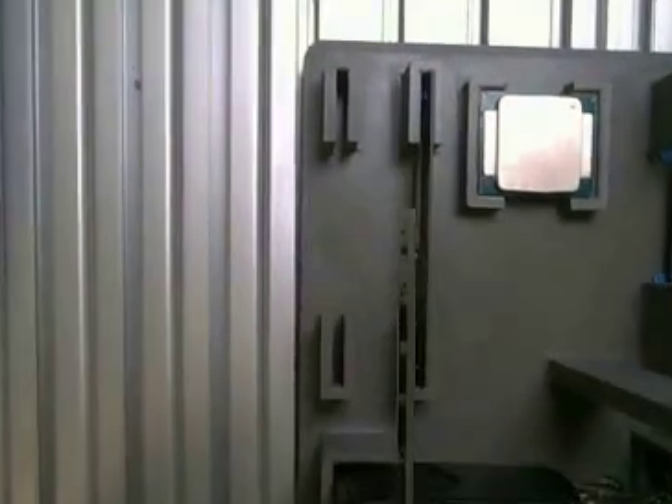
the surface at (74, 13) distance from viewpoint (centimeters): 34.2
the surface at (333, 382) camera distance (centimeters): 31.6
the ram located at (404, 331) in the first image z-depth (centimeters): 32.5
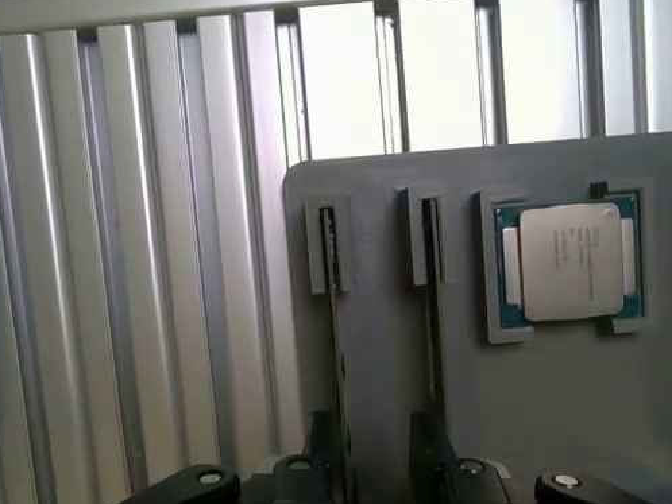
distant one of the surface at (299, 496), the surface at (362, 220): surface at (362, 220)
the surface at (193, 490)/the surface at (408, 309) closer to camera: surface at (193, 490)
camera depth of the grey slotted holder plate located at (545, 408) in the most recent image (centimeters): 21.1
